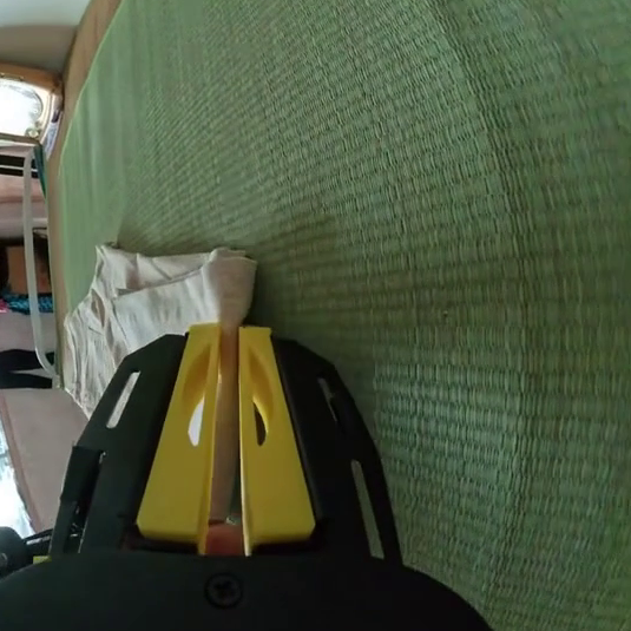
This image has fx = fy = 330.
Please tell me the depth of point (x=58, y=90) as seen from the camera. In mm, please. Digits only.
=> 817
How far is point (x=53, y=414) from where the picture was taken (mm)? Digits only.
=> 3232
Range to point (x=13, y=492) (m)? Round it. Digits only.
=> 2.79
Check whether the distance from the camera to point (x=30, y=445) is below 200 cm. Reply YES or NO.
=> NO
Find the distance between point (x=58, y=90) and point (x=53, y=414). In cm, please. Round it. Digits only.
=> 408
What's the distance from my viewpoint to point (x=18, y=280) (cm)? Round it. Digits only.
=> 233
